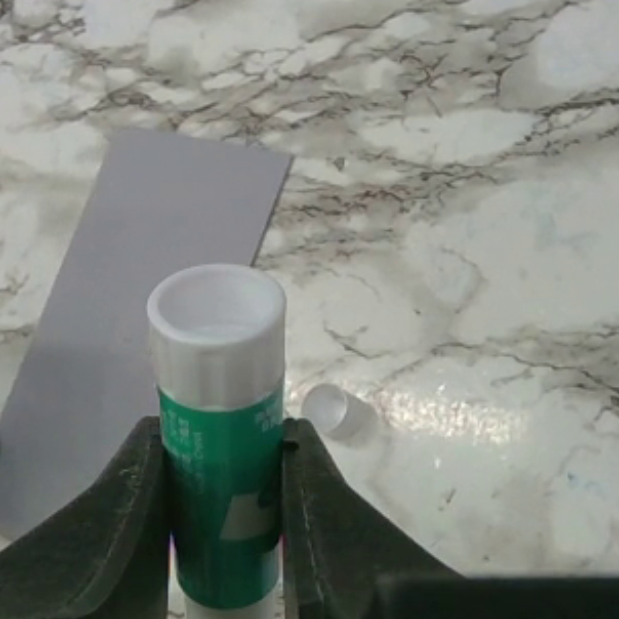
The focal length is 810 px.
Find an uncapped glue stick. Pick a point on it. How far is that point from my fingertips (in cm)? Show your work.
Where the fingertips would meet: at (230, 441), depth ≈ 14.9 cm
Uncapped glue stick: at (218, 380), depth ≈ 11.1 cm
Ahead = object depth − fingertip depth = 11.1 − 14.9 = -3.8 cm
Right of the fingertips ≈ 0.0 cm
Down from the fingertips ≈ -1.3 cm
Total distance = √(ahead² + right² + down²) = √((-3.8)² + 0.0² + (-1.3)²) = 4.0 cm
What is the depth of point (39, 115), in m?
0.463
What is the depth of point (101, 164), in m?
0.432
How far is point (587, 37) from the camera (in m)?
0.333
